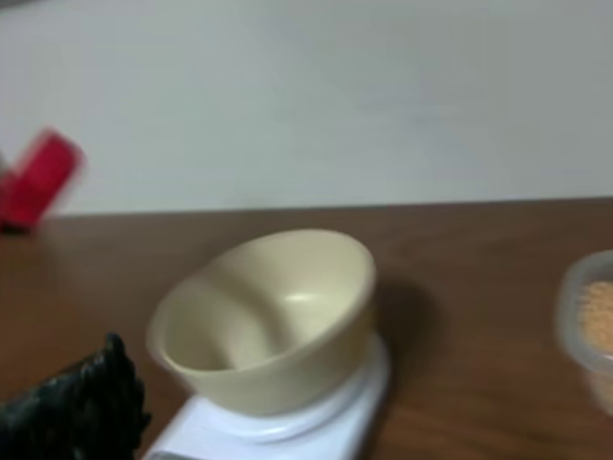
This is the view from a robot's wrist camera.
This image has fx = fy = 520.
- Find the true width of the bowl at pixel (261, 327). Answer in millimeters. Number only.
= 148
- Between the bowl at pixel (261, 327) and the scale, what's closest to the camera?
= scale
